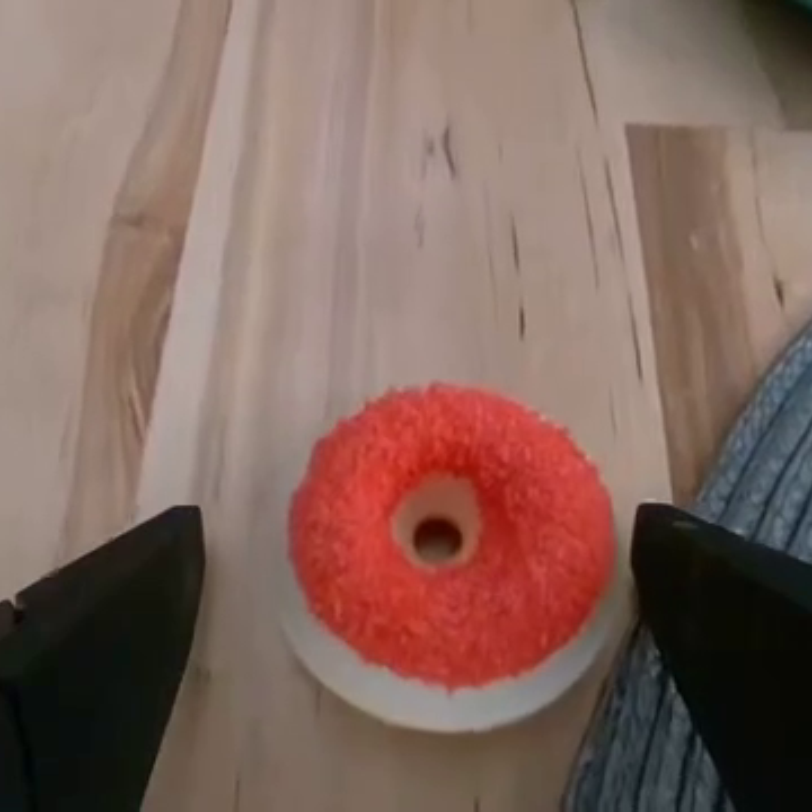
The picture puts the small red donut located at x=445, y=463 at a depth of 10.4 centimetres.
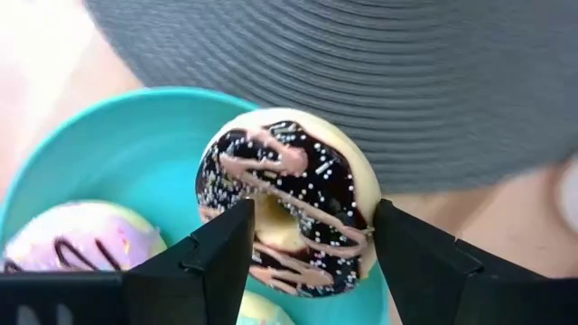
The picture puts the teal plate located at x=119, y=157 at a depth of 15.2 centimetres.
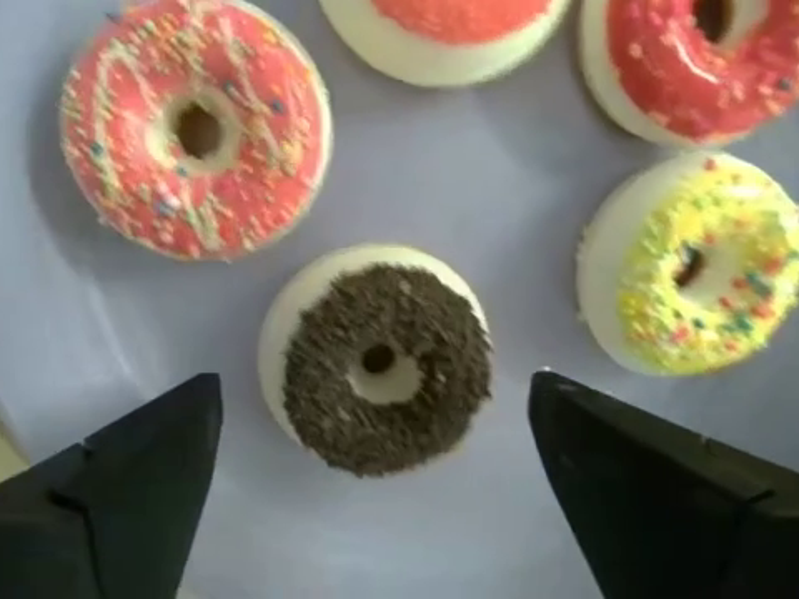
The picture puts the pink donut located at x=195, y=108 at a depth of 10.7 centimetres.
